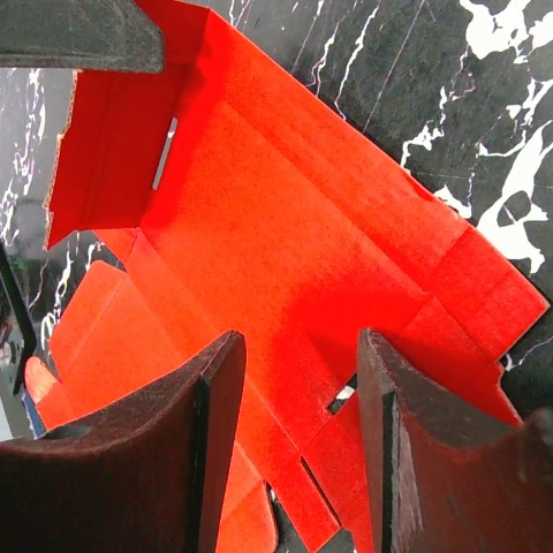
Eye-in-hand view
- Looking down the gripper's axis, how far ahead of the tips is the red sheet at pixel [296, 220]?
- 0.043 metres.
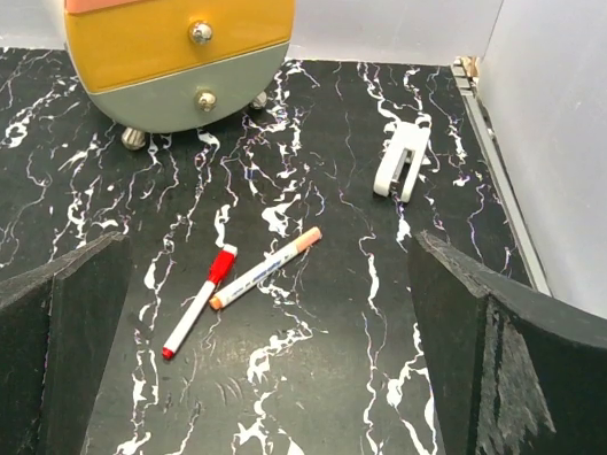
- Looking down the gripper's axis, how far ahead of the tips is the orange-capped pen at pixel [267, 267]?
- 0.146 metres.
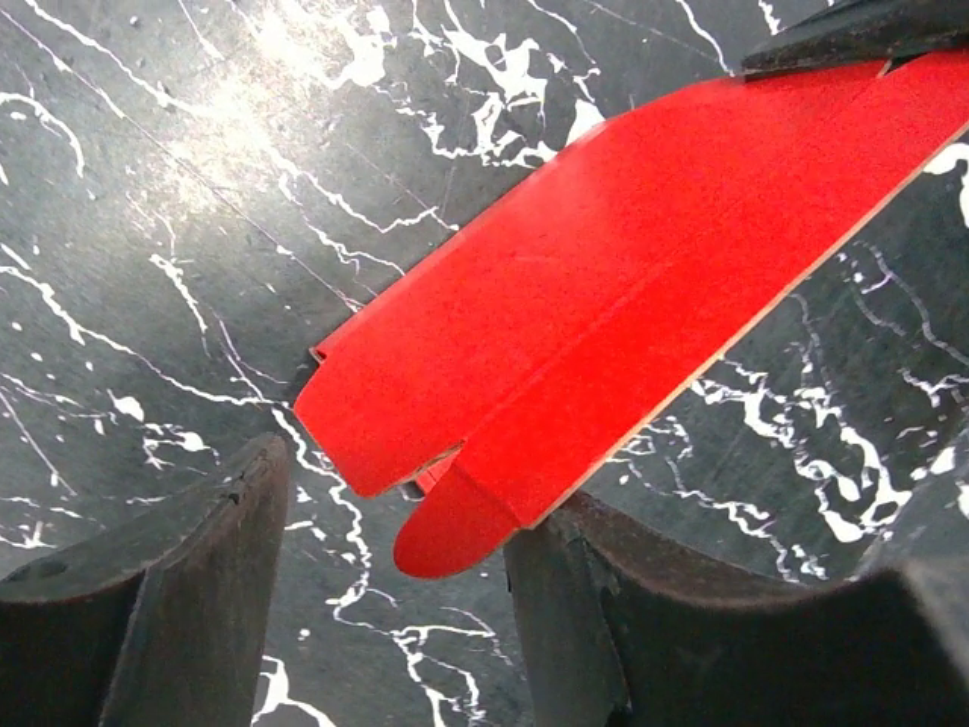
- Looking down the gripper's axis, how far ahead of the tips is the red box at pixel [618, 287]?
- 0.012 metres.
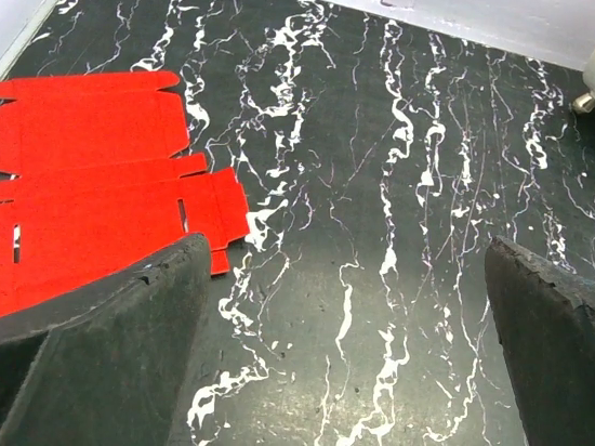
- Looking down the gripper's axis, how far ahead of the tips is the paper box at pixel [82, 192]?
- 0.168 metres.
